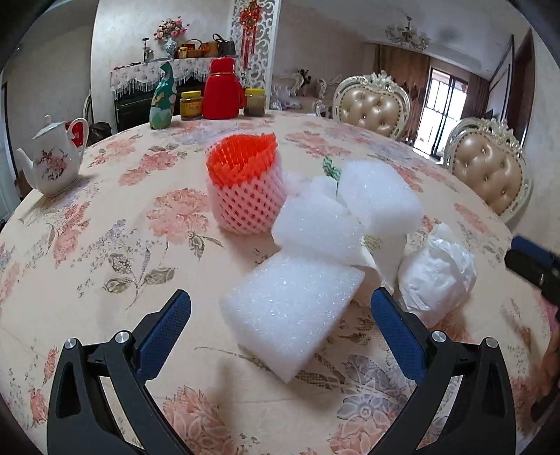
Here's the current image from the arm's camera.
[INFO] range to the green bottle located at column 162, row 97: 52.0 centimetres.
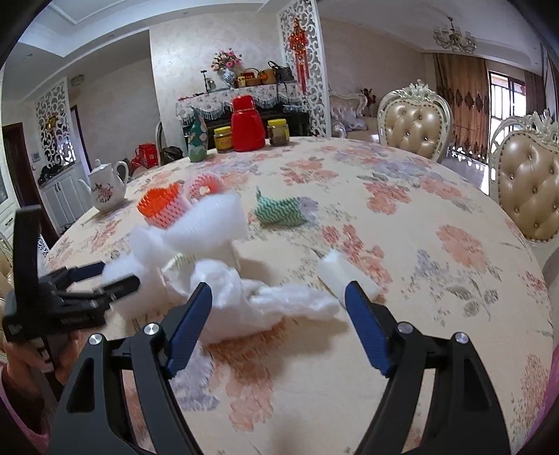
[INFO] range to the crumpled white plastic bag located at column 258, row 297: 17.4 centimetres.
